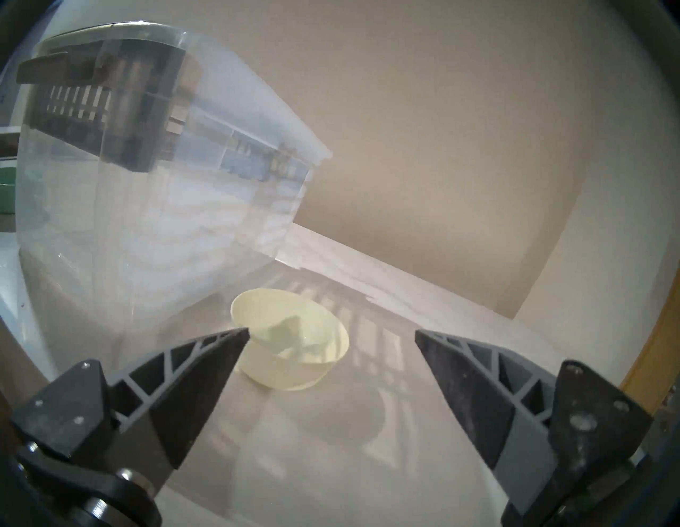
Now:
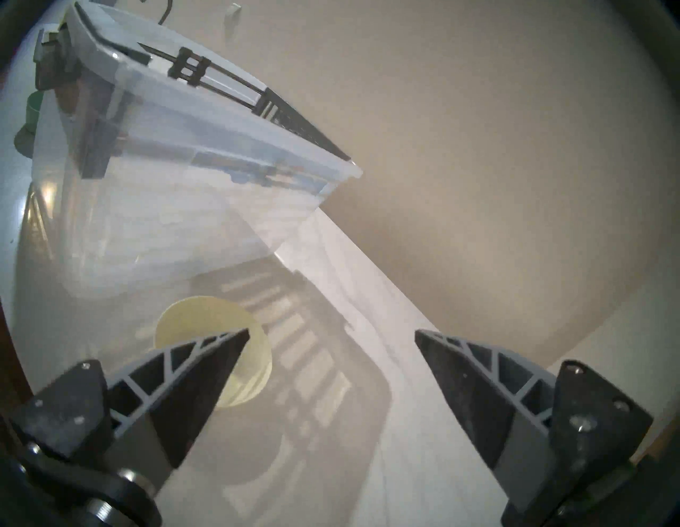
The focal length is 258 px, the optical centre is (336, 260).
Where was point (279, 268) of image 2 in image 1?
[286, 268]
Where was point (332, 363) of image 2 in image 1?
[375, 325]
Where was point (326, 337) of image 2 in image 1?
[357, 308]
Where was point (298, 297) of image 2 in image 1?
[317, 285]
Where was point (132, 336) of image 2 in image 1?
hidden
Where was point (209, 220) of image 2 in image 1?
[231, 218]
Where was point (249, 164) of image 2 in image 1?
[257, 150]
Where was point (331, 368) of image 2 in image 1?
[376, 328]
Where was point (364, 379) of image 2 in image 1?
[406, 330]
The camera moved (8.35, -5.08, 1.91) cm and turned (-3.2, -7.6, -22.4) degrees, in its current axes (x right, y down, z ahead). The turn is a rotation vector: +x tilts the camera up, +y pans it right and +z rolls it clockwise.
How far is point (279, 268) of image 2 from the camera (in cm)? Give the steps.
Same point in image 1: (286, 268)
Lens distortion: small
With the camera's turn undone = (286, 268) rotated by (3.2, 7.6, 22.4) degrees = (323, 241)
Parallax in x = 323 − 279 = 44 px
Pixels from centre = 323 − 336 = -13 px
Depth = (focal length × move right − pixels from centre × move ahead) / parallax = (258 × 8.35 − (-13) × 1.91) / 44 = (2154.3 − (-24.83)) / 44 = 2179.13 / 44 = 49.5 cm
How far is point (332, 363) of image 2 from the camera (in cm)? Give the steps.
Same point in image 1: (375, 325)
Lens distortion: small
With the camera's turn undone = (375, 325) rotated by (3.2, 7.6, 22.4) degrees = (384, 328)
Parallax in x = 384 − 332 = 52 px
Pixels from centre = 384 − 336 = 48 px
Depth = (focal length × move right − pixels from centre × move ahead) / parallax = (258 × 8.35 − 48 × 1.91) / 52 = (2154.3 − 91.68) / 52 = 2062.62 / 52 = 39.7 cm
